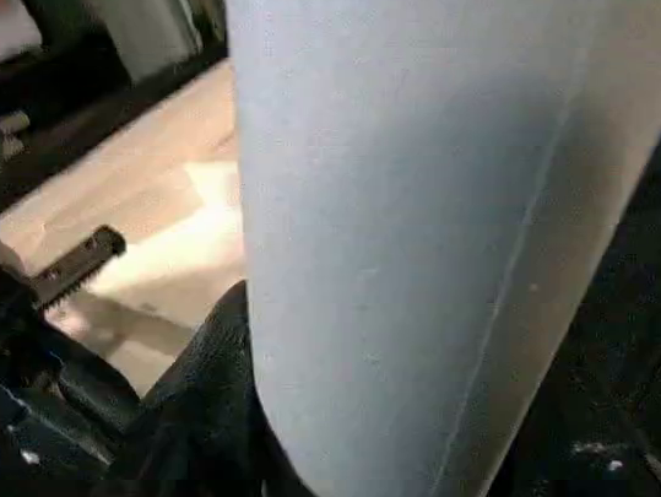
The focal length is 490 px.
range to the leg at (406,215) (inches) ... 1.8
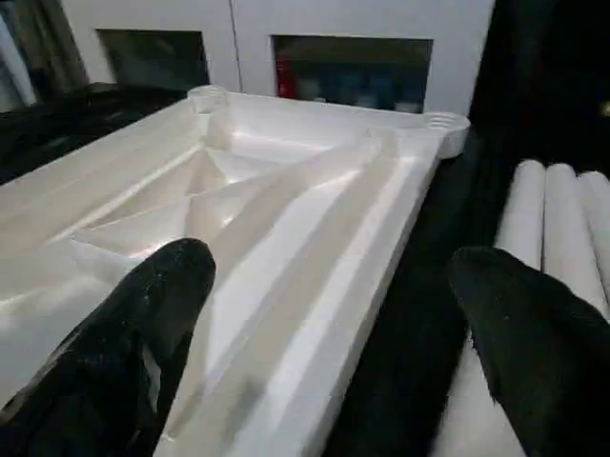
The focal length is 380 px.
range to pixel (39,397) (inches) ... 2.2
